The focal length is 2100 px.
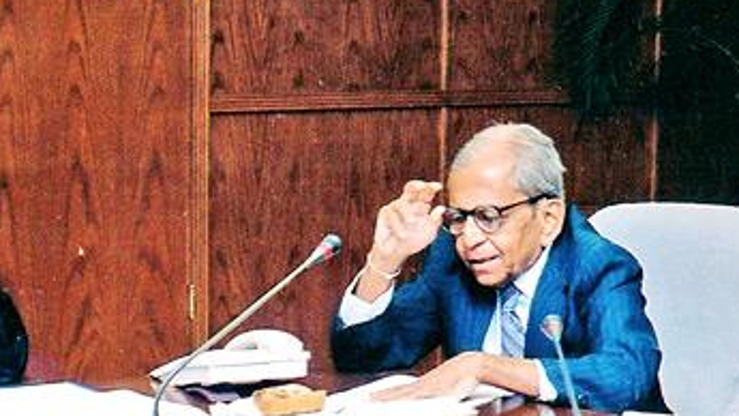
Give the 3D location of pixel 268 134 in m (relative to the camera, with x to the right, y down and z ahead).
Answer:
(-0.26, -0.19, 5.57)

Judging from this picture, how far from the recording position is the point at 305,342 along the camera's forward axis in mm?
5628

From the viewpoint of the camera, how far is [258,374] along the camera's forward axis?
3.27 m

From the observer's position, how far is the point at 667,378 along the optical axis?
380cm

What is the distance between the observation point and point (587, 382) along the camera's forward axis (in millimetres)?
3384

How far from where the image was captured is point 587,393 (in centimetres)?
338

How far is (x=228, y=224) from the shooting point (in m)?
5.50

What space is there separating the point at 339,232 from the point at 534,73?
84 centimetres

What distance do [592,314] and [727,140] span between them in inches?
120

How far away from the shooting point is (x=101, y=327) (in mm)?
5235

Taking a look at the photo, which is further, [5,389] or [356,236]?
[356,236]

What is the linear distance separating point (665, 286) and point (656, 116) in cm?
267

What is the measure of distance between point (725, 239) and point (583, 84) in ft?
8.04

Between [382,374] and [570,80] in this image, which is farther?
[570,80]

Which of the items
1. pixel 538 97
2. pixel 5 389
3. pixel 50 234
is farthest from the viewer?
pixel 538 97

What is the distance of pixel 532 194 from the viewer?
3.61m

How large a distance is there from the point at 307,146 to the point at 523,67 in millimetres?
811

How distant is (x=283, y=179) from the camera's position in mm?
5605

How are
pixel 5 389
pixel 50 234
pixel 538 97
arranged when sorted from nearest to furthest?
pixel 5 389 → pixel 50 234 → pixel 538 97

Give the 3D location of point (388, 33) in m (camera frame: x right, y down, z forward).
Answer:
(0.05, -0.48, 5.80)

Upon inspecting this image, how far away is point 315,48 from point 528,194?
212 centimetres

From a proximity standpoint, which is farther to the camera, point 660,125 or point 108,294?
point 660,125

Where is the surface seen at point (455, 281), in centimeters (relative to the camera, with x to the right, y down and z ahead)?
(15, 13, 377)
